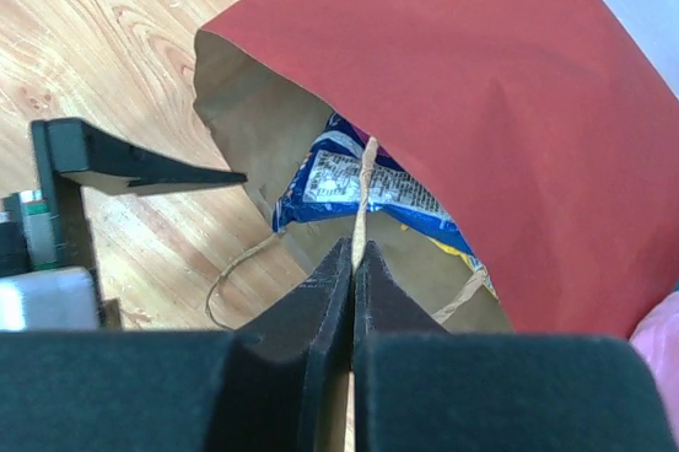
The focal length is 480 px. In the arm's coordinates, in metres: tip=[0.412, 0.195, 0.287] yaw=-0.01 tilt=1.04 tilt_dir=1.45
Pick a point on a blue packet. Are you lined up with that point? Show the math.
Blue packet: at (322, 192)
Spot straight below the gripper: (309, 262)
Gap right in the image ~ 0.001 m
Gap up in the image ~ 0.042 m
Image right, in the arm's axes = (cos(yaw), sin(yaw)) = (cos(-0.01), sin(-0.01)) = (1.000, -0.010)
Image up, in the arm's axes = (-sin(yaw), cos(yaw)) = (0.010, 1.000)
Move = gap right * image right + gap up * image up = 0.001 * (1.000, -0.010) + 0.042 * (0.010, 1.000) = (0.001, 0.042) m
Target = tip + move = (0.412, 0.195) + (0.001, 0.042) = (0.413, 0.237) m
Length of the move = sqrt(0.001**2 + 0.042**2) = 0.042 m
Lined up (within 0.02 m)? 0.042 >= 0.02, so no
